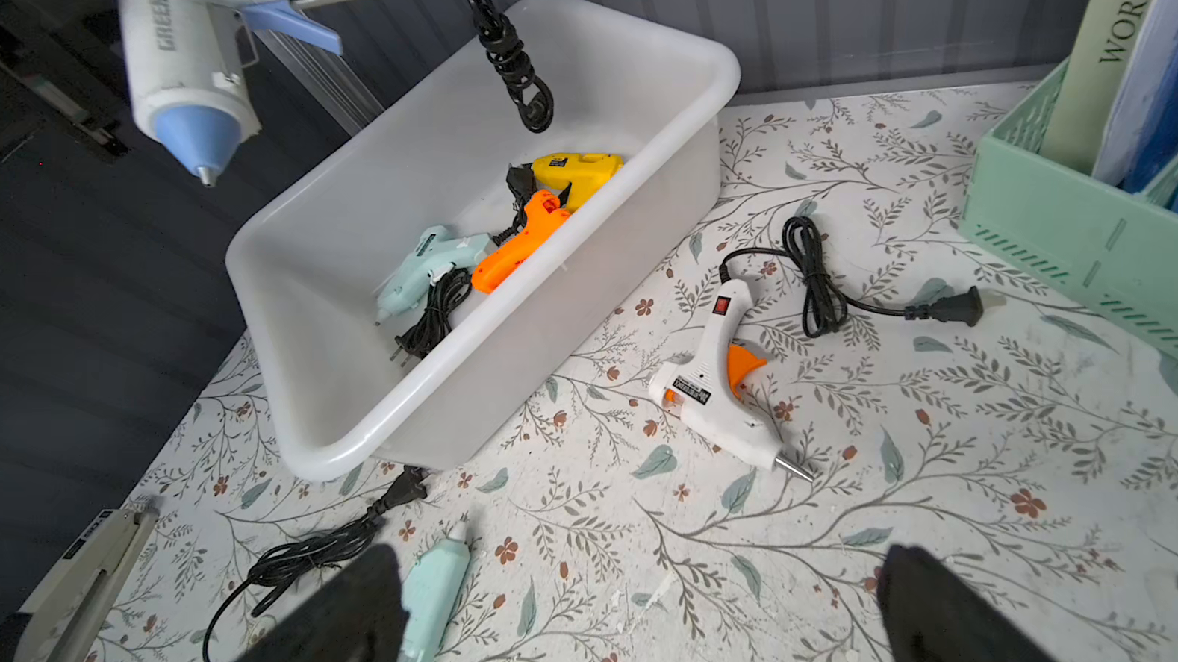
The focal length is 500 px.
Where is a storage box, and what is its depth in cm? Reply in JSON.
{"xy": [644, 81], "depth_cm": 46.7}
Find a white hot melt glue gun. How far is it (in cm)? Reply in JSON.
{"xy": [694, 386], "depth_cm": 35.9}
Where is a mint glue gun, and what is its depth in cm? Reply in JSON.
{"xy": [440, 252], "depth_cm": 52.2}
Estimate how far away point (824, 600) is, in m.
0.286
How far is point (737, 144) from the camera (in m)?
0.506
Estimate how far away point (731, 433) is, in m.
0.328
